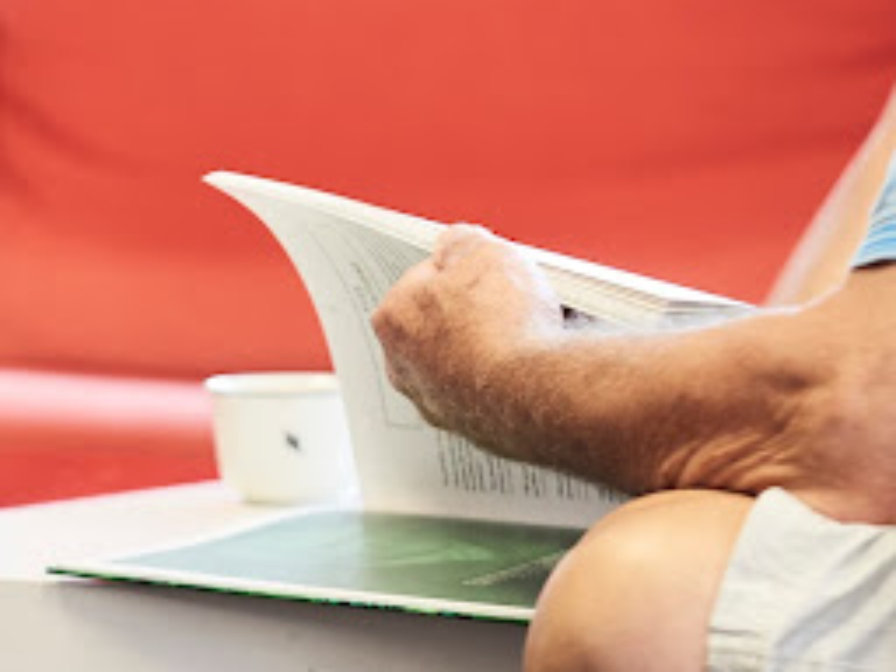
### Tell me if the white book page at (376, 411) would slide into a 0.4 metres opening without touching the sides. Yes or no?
Yes

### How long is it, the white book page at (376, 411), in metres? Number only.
0.32

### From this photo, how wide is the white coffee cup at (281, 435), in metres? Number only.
0.10

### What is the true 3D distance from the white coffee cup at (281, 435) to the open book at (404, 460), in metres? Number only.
0.16

